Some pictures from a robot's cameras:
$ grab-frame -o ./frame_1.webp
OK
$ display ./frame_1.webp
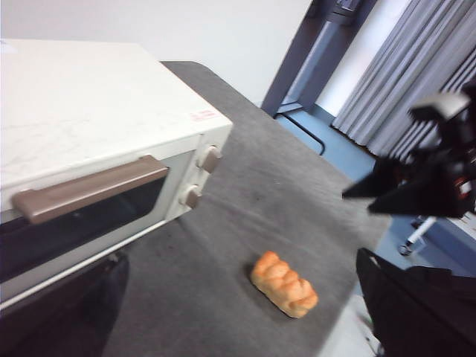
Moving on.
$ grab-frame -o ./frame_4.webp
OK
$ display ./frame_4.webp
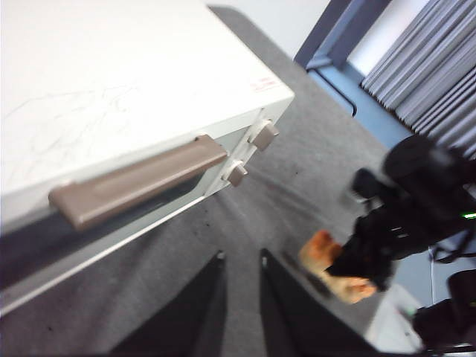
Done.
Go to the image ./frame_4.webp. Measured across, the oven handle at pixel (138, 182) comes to 2.7 centimeters.
